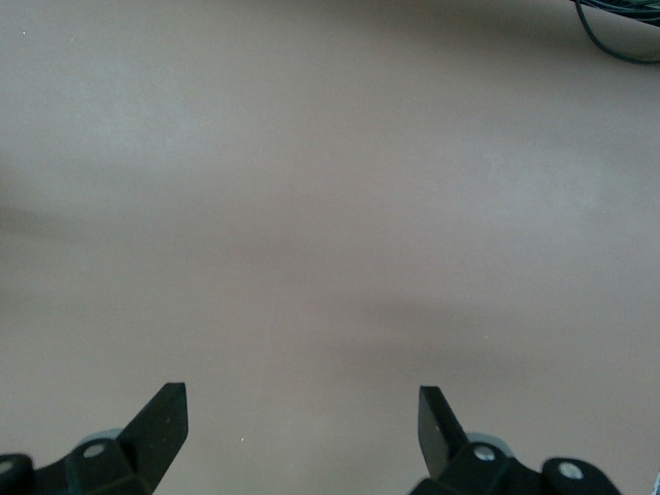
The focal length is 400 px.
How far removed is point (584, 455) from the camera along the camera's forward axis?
711 mm

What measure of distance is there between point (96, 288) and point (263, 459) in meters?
0.372

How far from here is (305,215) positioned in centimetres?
59.7

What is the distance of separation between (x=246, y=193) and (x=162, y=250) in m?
0.148

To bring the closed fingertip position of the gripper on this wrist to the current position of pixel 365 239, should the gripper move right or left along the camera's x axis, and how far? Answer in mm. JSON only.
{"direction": "right", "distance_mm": 61}

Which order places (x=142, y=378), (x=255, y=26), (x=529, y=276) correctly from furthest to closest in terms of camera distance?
1. (x=529, y=276)
2. (x=142, y=378)
3. (x=255, y=26)

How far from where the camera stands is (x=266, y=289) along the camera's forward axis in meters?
0.605

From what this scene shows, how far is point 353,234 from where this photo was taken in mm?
609

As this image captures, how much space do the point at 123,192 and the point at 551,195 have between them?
2.141 ft

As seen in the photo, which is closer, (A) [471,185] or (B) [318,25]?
(B) [318,25]

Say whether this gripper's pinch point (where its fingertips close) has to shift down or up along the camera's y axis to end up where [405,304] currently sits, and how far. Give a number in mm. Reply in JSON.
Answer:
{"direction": "down", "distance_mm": 29}

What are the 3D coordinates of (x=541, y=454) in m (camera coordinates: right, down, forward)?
(0.371, 0.364, 0.700)

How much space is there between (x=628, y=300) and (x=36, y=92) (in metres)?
0.968

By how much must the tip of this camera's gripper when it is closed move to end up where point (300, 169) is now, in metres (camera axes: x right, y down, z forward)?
(-0.036, -0.176, 0.423)

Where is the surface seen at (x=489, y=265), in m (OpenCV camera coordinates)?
(0.252, 0.026, 0.641)

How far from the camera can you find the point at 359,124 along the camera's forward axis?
58.8 centimetres

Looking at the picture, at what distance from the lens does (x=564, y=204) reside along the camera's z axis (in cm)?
64.2

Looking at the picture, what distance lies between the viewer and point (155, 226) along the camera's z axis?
574mm

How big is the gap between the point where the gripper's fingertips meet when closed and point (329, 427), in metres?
0.536

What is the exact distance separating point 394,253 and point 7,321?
574 millimetres

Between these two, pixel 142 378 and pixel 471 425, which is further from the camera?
pixel 471 425

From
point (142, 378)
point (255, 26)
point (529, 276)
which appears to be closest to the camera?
point (255, 26)

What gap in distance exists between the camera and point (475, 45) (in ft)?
1.940

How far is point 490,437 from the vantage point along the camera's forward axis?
68.6cm

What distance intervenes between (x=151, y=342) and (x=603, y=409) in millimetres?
777

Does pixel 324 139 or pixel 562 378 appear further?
pixel 562 378

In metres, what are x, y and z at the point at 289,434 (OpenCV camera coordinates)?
(-0.070, 0.300, 0.642)
